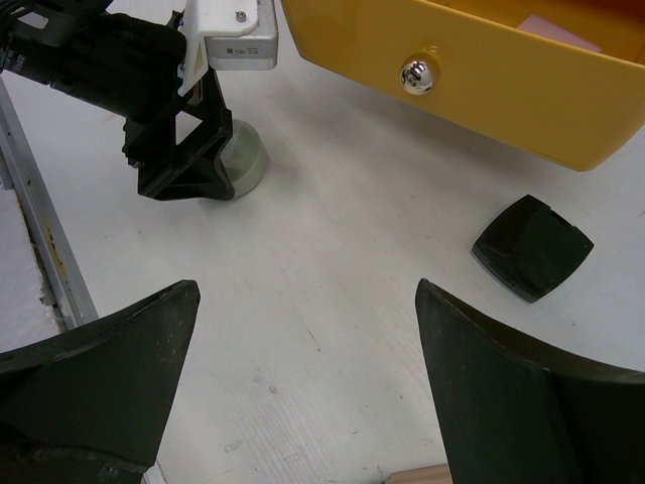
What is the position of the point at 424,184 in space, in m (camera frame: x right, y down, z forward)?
(0.091, -0.057, 0.354)

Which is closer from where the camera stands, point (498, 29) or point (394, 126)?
point (498, 29)

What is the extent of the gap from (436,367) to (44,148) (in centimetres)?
50.5

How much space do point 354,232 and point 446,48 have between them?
17.0cm

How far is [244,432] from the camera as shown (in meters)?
0.306

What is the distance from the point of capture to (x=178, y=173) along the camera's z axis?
0.287m

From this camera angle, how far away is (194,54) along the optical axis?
226 millimetres

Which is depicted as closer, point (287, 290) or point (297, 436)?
point (297, 436)

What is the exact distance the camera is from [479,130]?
25.0 centimetres

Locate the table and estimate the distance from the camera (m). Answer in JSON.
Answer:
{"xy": [305, 303], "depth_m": 0.334}

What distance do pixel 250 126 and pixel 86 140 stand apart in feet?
0.691

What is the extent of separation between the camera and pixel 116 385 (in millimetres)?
93

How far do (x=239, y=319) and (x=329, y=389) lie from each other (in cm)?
9.7

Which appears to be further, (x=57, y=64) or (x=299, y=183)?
(x=299, y=183)

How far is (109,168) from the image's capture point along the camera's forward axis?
422 mm

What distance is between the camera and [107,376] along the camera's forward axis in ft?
0.291

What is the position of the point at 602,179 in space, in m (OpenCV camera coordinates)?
(0.235, -0.057, 0.328)

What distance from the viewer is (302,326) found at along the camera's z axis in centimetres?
32.8
